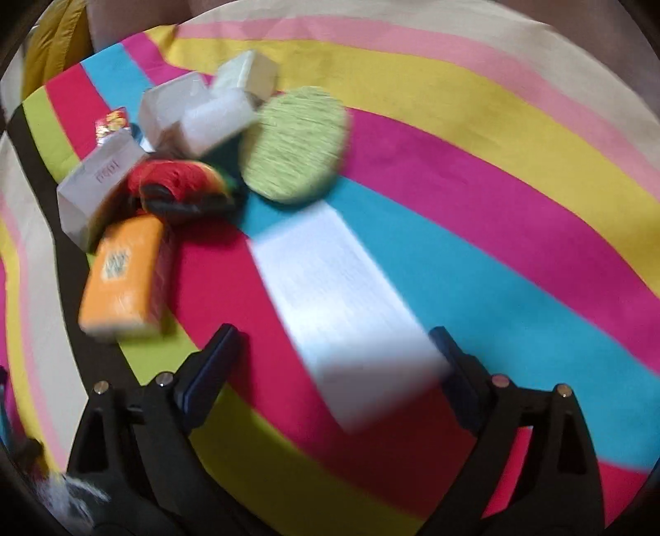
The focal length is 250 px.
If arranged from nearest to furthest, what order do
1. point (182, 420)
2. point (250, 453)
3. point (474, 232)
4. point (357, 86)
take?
point (182, 420)
point (250, 453)
point (474, 232)
point (357, 86)

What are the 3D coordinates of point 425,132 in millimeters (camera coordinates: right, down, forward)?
(51, -68, 121)

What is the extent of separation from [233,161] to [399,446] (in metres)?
0.20

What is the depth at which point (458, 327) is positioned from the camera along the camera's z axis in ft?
0.34

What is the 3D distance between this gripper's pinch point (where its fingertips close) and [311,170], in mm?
87

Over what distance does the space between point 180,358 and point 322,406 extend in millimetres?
75

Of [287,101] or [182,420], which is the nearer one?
[182,420]

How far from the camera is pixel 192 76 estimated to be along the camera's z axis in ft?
0.42

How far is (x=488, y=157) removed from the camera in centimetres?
10.7

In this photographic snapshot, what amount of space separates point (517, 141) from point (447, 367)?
117 millimetres

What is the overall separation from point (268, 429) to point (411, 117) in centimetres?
17.4

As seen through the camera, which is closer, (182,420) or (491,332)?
(182,420)

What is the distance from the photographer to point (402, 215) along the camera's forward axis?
0.418 feet

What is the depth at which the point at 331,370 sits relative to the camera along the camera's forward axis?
0.09 metres

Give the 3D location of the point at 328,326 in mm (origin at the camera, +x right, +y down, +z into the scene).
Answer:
(-1, 25, 89)

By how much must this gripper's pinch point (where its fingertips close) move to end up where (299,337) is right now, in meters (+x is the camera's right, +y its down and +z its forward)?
(-0.013, -0.006, -0.040)

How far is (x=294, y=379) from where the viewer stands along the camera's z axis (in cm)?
10.3

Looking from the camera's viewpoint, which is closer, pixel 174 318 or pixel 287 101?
pixel 174 318

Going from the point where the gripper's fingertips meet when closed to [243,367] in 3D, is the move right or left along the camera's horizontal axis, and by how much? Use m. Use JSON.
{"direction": "left", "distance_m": 0.043}

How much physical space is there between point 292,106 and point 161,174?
0.09 metres

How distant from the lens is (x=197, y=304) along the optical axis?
0.12 meters

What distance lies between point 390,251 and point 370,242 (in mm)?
11

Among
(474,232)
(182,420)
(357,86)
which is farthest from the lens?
(357,86)

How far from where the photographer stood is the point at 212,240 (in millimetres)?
146

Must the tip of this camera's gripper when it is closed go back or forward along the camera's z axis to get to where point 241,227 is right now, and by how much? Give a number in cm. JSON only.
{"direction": "forward", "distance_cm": 2.1}

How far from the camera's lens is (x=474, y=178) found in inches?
4.43

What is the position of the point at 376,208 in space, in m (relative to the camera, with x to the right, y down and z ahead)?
(0.023, -0.026, 0.133)
